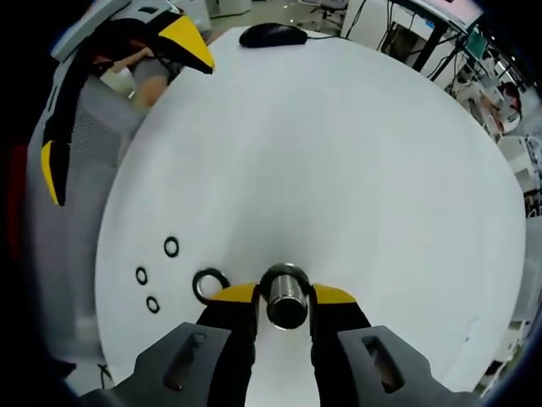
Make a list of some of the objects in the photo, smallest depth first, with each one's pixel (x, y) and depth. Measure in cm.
1. black rubber ring: [265, 283], 12.5 cm
2. black rubber ring: [141, 273], 13.7 cm
3. black rubber ring: [213, 272], 13.7 cm

